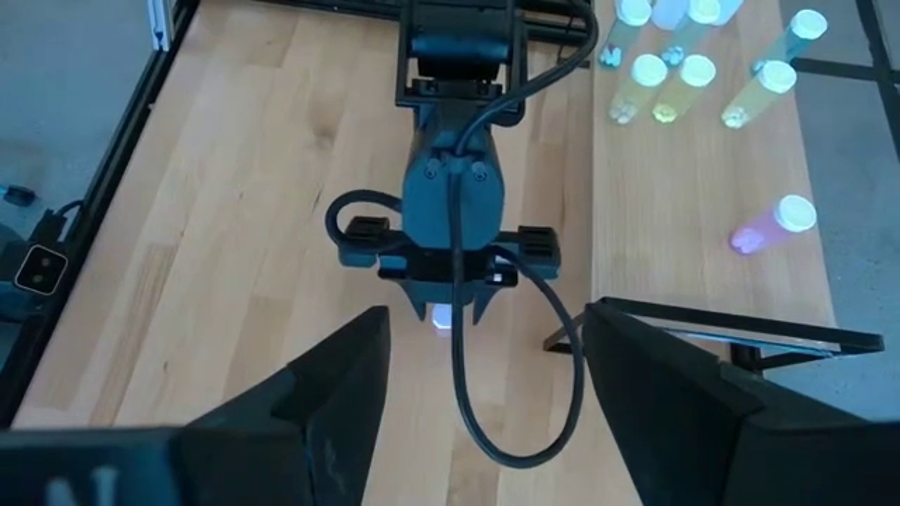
Which vertical direction in the image takes the gripper toward the yellow bottle @ (x=682, y=90), down or up? Up
Must the pink bottle @ (x=789, y=218) go left or right to be in the horizontal centre of the picture? Left
If the robot picked up the pink bottle @ (x=789, y=218) and carried it over to the yellow bottle @ (x=682, y=90), would it move up or down in the image? Up
Name the horizontal side of the gripper, as seen in the picture, where the yellow bottle @ (x=682, y=90) is. Right
